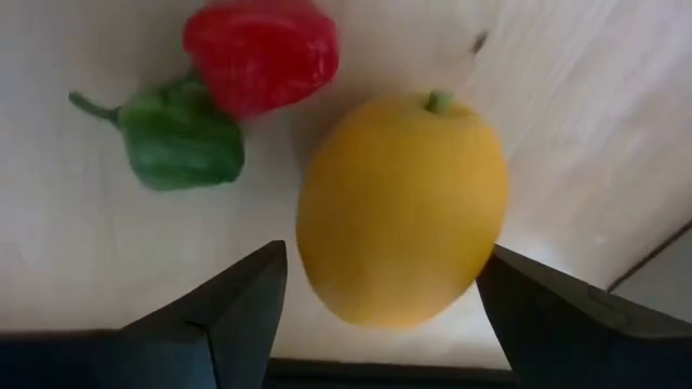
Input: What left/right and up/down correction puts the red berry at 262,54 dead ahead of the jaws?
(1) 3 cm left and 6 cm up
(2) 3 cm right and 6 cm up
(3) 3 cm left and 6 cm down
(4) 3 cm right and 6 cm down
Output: 1
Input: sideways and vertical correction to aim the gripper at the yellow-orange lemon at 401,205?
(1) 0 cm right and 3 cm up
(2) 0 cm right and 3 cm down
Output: 1
